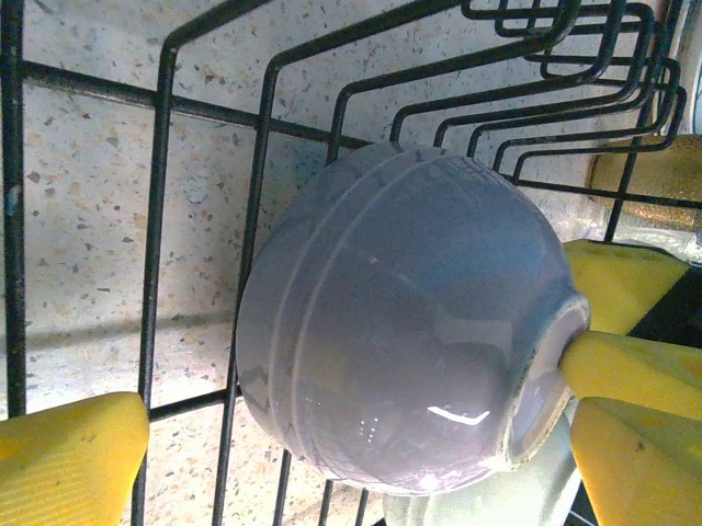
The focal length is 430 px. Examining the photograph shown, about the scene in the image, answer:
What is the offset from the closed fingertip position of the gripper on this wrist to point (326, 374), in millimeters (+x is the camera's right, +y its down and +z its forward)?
(-7, -9, 4)

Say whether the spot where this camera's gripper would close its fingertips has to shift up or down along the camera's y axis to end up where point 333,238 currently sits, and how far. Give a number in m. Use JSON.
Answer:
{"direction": "up", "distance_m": 0.040}

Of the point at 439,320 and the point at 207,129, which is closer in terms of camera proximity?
the point at 439,320

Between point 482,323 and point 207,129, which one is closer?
point 482,323

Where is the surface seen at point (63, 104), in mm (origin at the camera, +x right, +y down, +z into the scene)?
(-68, -37, 100)

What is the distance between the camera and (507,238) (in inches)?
4.01

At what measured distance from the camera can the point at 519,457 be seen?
0.370ft

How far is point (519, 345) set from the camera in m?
0.096

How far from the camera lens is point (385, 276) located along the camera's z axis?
0.310ft

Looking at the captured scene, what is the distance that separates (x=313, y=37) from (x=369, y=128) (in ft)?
0.135

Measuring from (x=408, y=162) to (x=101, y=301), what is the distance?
92mm

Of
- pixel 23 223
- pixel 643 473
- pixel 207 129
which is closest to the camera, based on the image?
pixel 643 473

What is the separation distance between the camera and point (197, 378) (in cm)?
14.6

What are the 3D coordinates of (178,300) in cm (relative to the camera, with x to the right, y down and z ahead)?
(-5.4, 1.2, 13.4)

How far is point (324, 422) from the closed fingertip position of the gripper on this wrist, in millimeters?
12

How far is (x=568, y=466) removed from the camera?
0.181 m

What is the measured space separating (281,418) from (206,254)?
5.8cm

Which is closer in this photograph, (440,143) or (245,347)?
(245,347)

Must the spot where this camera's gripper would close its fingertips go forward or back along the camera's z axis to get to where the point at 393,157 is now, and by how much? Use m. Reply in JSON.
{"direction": "forward", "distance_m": 0.018}

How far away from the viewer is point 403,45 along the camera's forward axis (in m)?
0.171

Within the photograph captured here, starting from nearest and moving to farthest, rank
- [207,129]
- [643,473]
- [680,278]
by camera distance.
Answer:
[643,473] < [207,129] < [680,278]

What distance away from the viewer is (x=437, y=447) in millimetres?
99

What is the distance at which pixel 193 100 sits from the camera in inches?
4.39

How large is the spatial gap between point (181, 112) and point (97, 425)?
77 millimetres

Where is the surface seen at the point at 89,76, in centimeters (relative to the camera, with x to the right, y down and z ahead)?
(-6.0, -4.3, 9.7)

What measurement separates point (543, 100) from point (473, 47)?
0.297 feet

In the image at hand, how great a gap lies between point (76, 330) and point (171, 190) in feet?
0.152
